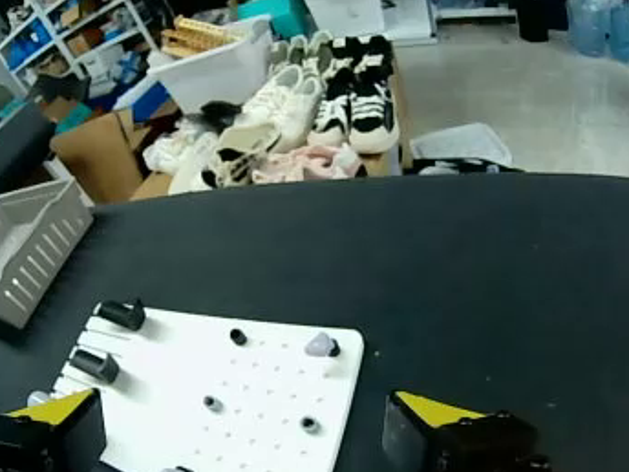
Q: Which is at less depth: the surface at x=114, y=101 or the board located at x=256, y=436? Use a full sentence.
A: Depth-wise, of the surface at x=114, y=101 and the board located at x=256, y=436, the nearer is the board located at x=256, y=436.
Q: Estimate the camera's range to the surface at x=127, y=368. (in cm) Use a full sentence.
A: Seen from the camera, the surface at x=127, y=368 lies at a depth of 31.4 cm.
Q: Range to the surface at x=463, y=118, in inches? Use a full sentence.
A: The z-distance from the camera to the surface at x=463, y=118 is 69.1 in.
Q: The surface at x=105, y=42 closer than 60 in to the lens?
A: no
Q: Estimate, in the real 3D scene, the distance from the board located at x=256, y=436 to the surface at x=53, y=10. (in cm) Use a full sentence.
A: Measured point to point, the board located at x=256, y=436 and the surface at x=53, y=10 are 448.3 cm apart.
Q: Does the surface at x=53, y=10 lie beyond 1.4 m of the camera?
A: yes
